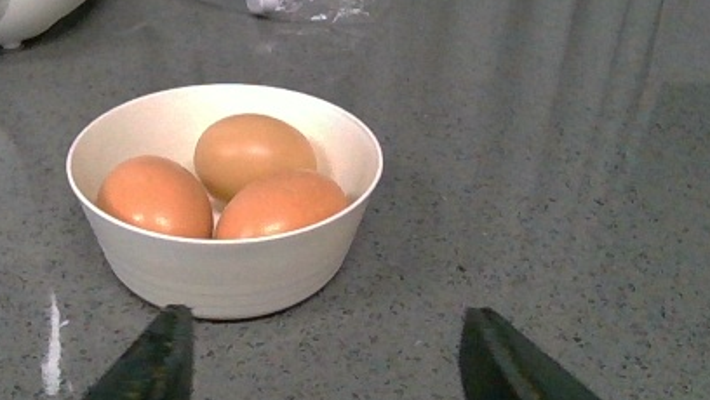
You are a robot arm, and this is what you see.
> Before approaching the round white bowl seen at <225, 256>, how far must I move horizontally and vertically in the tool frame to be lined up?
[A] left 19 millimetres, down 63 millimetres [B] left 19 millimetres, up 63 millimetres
A
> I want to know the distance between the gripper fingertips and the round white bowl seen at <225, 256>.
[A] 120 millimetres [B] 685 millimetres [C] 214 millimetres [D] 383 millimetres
A
